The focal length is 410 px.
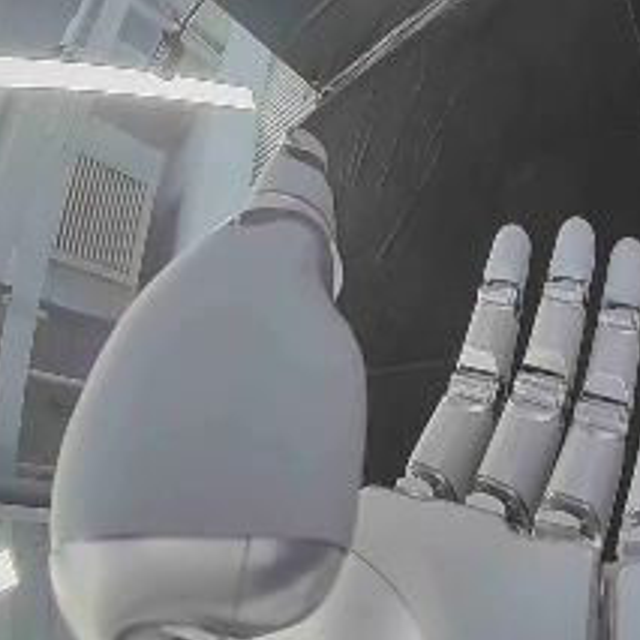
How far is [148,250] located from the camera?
223.2 cm

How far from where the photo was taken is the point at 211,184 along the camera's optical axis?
191.8cm

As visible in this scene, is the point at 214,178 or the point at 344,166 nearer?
the point at 344,166

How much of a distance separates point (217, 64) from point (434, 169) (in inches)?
73.64

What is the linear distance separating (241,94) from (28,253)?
44.57 inches

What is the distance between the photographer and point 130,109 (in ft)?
6.903

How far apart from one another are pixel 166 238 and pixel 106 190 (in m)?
0.386

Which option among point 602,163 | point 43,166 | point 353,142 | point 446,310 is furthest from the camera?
point 43,166

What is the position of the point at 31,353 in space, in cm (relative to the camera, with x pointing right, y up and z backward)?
(-136.9, -15.6, -171.1)

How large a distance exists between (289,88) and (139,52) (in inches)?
52.77

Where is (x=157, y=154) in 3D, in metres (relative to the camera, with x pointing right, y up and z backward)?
(-0.948, 0.734, -2.193)

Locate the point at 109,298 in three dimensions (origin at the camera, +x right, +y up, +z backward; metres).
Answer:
(-1.050, 0.064, -1.922)

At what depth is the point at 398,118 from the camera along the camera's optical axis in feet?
3.417

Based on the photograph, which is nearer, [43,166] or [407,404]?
[407,404]

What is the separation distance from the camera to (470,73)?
0.881m

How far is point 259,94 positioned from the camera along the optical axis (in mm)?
1785

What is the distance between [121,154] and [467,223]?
6.282 feet

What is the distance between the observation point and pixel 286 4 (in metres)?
1.172

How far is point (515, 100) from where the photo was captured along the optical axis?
2.557 feet

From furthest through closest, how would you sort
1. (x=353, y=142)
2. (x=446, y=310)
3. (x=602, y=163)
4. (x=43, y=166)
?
(x=43, y=166) → (x=353, y=142) → (x=446, y=310) → (x=602, y=163)

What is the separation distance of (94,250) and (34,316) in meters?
0.424

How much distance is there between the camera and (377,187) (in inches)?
41.60

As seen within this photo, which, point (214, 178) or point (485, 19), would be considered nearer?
point (485, 19)
